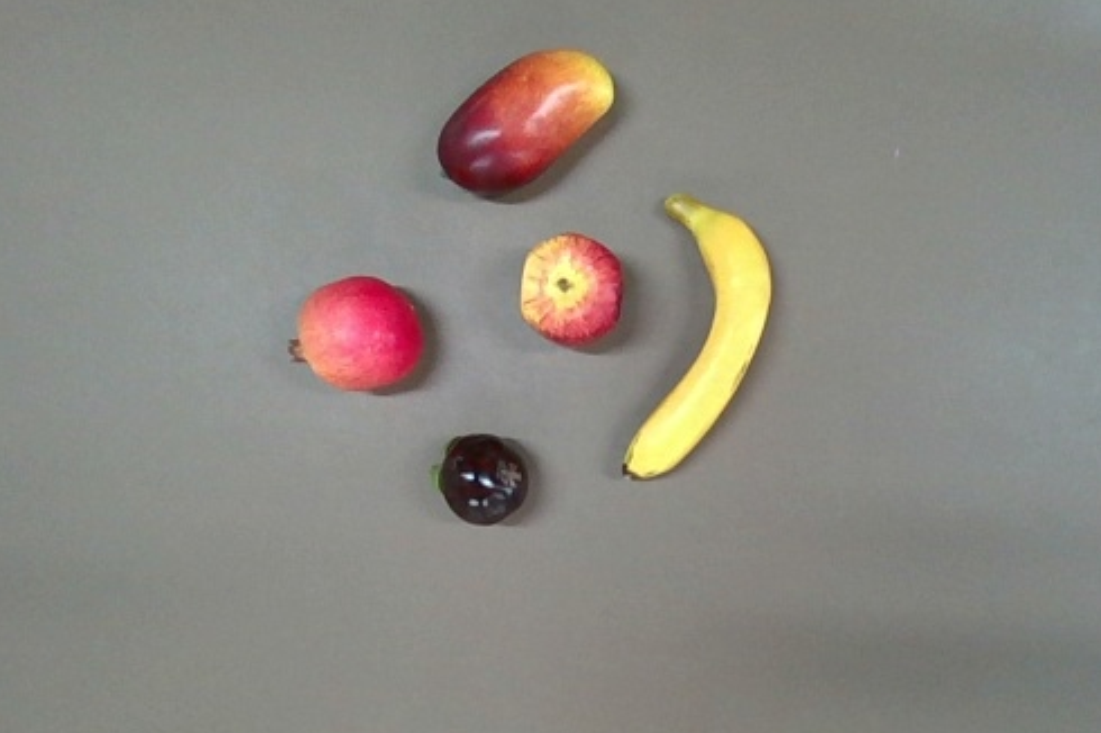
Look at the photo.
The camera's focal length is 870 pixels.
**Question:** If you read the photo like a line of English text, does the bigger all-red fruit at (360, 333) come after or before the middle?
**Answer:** before

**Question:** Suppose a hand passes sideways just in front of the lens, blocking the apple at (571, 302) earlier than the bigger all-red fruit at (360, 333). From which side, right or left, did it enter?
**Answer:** right

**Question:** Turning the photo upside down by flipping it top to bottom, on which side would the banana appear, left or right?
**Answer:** right

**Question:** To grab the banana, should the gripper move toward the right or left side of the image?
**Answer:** right

